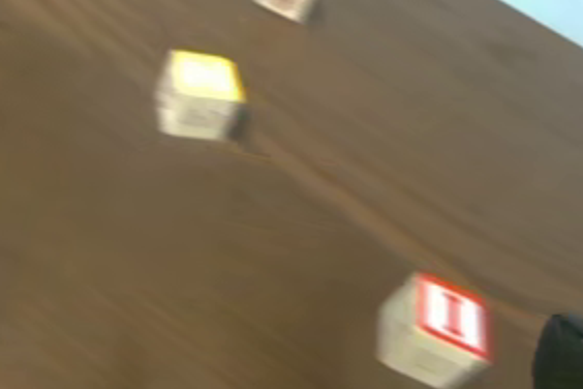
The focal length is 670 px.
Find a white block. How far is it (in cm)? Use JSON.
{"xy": [201, 98], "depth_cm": 31.6}
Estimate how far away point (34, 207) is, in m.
0.278
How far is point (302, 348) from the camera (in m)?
0.272
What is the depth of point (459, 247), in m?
0.344
